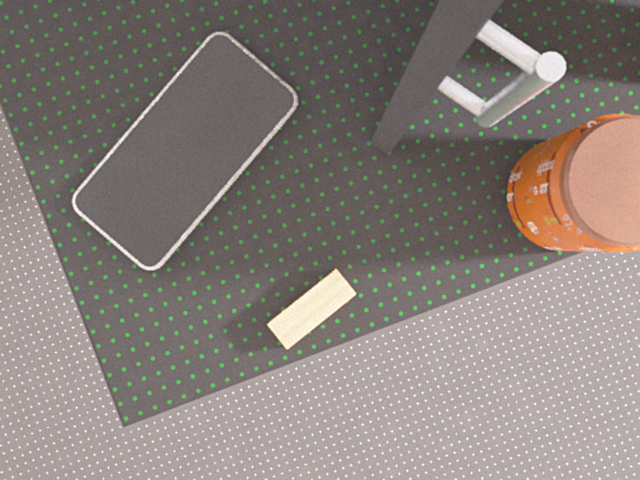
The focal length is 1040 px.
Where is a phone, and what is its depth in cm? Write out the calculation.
Pixel: (185, 151)
Edge pixels: (109, 239), (261, 62)
Size in the image = sqrt((261 - 109)^2 + (239 - 62)^2) = 233 px
Actual size ≈ 15.0 cm
Distance from the camera = focal length * actual size / size in the image = 1040 * 15.0 / 233 = 67.0 cm
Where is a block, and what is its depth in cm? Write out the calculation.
Pixel: (311, 308)
Edge pixels: (277, 336), (345, 281)
Size in the image = sqrt((345 - 277)^2 + (336 - 281)^2) = 87 px
Actual size ≈ 5.6 cm
Distance from the camera = focal length * actual size / size in the image = 1040 * 5.6 / 87 = 66.9 cm
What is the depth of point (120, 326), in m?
0.677
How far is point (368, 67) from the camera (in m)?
0.678
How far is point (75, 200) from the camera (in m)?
0.669
